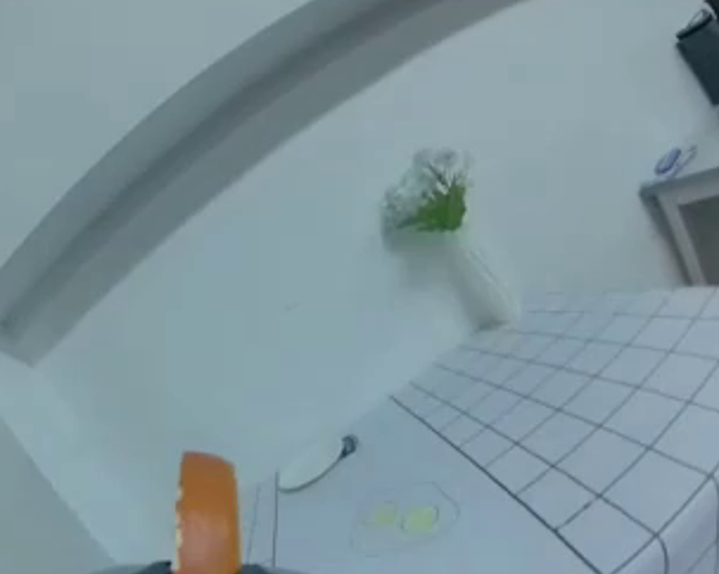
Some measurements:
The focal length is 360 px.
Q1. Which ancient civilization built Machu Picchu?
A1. The Inca.

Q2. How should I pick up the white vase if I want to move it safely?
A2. Grip its body and keep it upright.

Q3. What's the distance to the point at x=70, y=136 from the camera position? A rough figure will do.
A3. 533 millimetres

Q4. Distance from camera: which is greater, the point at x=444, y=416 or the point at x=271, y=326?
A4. The point at x=271, y=326

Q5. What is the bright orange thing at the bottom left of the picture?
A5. Probably a finger of the gripper.

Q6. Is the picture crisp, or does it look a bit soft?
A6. It looks rather soft and hazy, with little fine detail.

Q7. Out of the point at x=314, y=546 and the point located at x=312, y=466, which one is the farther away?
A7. The point located at x=312, y=466

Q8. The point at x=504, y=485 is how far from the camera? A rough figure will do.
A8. 370 millimetres

